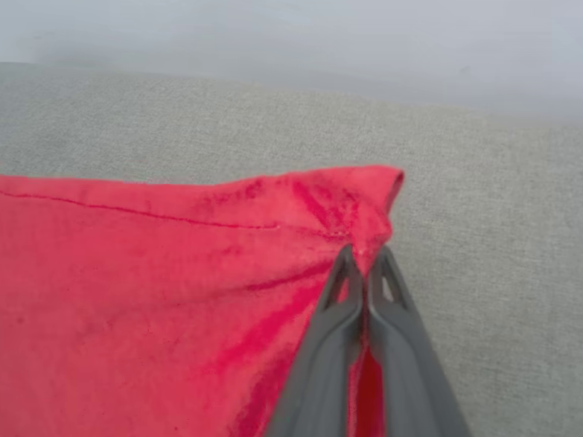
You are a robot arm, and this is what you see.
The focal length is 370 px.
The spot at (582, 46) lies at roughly 36.4 cm from the camera.
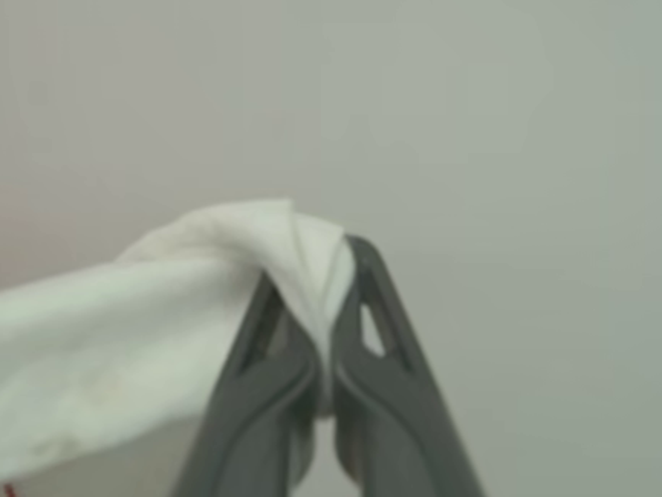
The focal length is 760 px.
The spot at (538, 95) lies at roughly 36.8 cm from the camera.
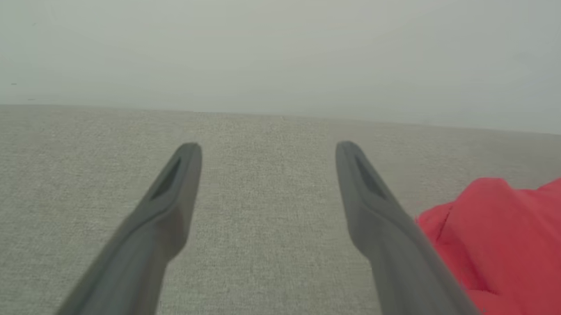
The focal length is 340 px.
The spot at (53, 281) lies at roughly 21.2 cm from the camera.
